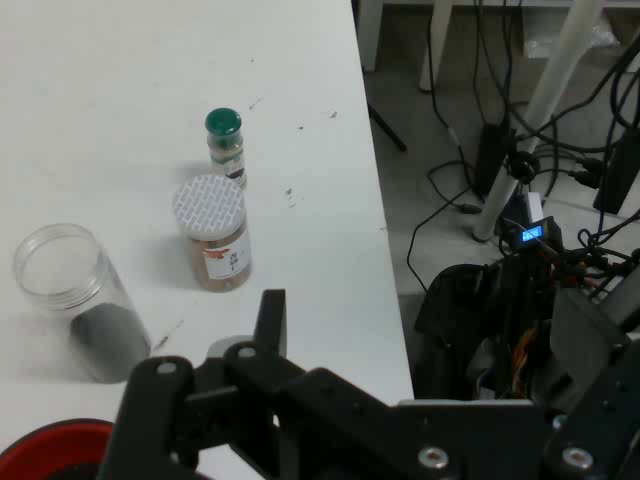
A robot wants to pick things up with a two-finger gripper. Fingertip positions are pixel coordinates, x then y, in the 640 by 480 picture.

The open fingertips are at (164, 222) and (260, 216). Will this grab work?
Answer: Yes

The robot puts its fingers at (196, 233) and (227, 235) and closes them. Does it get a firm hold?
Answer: No

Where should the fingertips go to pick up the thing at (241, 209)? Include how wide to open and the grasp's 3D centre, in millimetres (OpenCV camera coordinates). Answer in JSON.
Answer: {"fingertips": [[166, 230], [257, 212]], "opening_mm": 85, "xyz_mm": [-101, -17, 562]}

